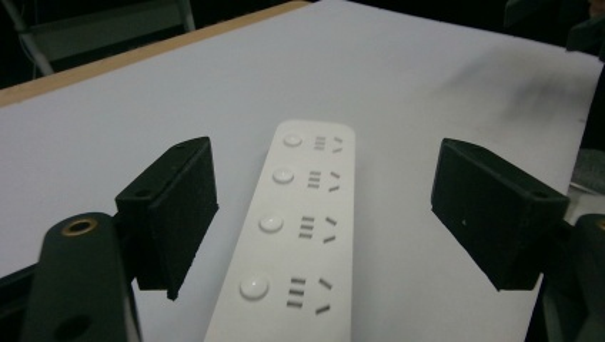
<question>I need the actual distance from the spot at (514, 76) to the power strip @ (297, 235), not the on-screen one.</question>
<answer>0.409 meters</answer>
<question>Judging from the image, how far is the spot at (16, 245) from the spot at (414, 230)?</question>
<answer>0.286 meters</answer>
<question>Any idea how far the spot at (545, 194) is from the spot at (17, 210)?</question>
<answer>0.331 meters</answer>
